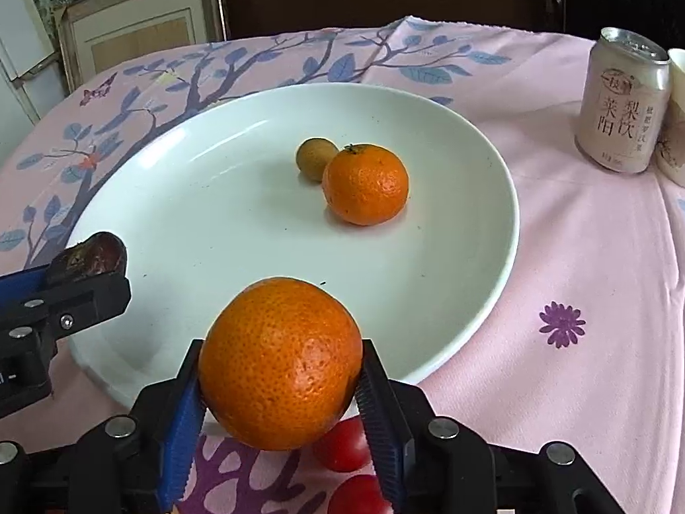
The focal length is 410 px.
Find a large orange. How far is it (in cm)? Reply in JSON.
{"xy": [282, 353], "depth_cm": 9.1}
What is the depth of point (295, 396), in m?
0.088
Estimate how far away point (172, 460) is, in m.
0.070
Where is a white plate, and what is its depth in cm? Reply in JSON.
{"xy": [212, 210], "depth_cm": 26.2}
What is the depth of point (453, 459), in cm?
6.3
